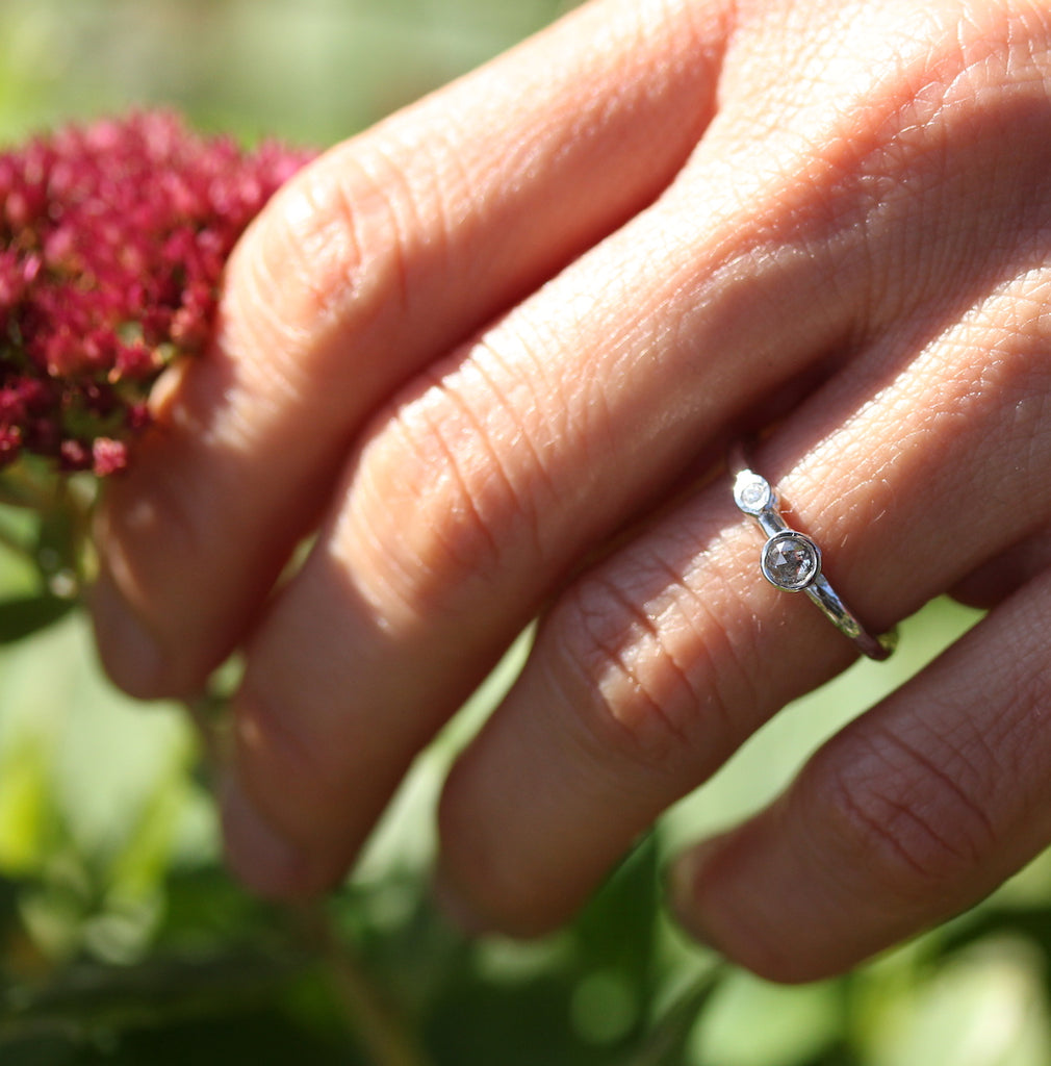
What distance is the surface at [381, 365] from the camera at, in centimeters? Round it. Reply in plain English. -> The surface at [381, 365] is at a depth of 15 centimeters.
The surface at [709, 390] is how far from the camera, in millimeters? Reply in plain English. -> The surface at [709, 390] appears at a camera distance of 148 millimeters.
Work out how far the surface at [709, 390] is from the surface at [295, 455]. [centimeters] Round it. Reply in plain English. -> The direct distance between the surface at [709, 390] and the surface at [295, 455] works out to 4 centimeters.
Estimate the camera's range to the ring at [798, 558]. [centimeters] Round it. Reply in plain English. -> Looking through the camera, the ring at [798, 558] is about 15 centimeters away.
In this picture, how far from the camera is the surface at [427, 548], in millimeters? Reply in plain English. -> The estimated depth of the surface at [427, 548] from the camera is 151 millimeters.
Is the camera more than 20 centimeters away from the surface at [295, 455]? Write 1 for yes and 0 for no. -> 0
